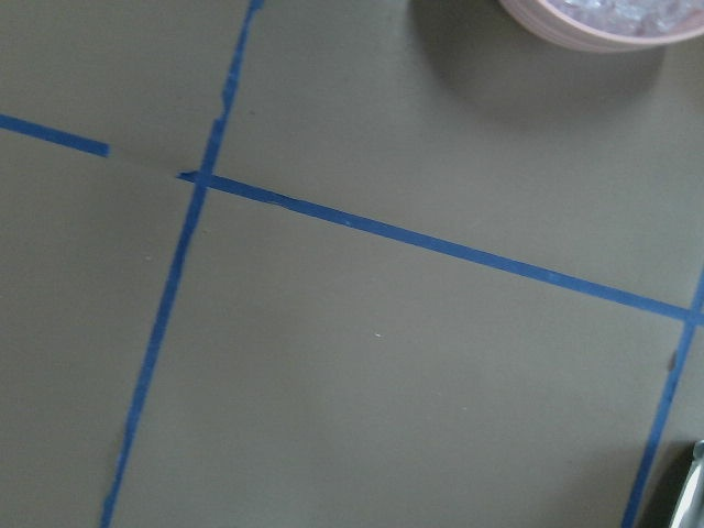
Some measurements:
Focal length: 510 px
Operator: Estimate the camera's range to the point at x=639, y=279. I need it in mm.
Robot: 402 mm.
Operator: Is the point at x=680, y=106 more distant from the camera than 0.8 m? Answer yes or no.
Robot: No.
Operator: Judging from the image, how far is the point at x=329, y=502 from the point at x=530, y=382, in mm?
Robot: 184 mm.
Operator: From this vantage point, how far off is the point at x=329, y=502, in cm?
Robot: 39.7 cm.
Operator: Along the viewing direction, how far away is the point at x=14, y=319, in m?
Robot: 0.376 m.
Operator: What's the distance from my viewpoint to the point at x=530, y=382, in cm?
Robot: 40.2 cm.
